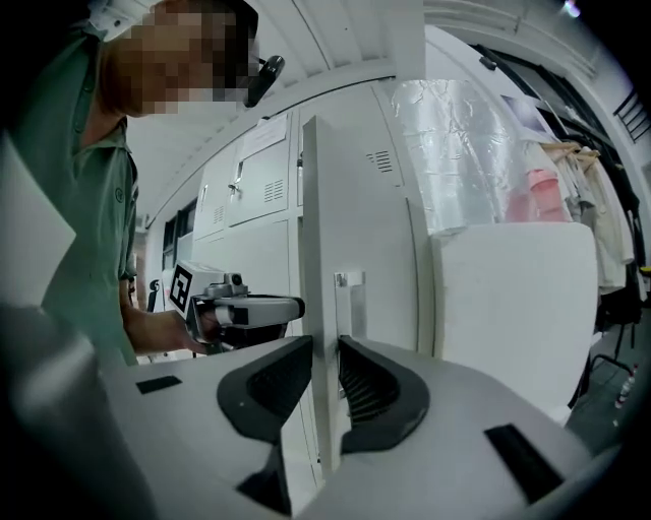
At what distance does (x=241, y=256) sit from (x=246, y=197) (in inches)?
7.64

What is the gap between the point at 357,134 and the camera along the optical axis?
0.329m

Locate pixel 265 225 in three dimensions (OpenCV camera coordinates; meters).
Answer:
(-0.169, -0.097, 0.410)

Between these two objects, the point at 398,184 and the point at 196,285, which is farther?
the point at 398,184

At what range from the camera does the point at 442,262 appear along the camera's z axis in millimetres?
250

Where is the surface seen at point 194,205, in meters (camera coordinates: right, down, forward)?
(-2.356, -0.984, 2.182)

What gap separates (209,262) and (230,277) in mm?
440

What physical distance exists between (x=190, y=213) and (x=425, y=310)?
11.568ft

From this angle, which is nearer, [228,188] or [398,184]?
[398,184]

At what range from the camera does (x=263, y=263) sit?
0.404m

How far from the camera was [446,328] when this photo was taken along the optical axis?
0.232 meters

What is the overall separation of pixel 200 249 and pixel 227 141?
151.9 centimetres

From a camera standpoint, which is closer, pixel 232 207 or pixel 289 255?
pixel 289 255

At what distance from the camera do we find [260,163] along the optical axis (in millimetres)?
442

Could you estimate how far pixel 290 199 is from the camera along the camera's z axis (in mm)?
386

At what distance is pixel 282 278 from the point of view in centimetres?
37.9

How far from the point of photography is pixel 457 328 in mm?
223

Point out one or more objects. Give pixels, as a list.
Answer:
- open door (356,224)
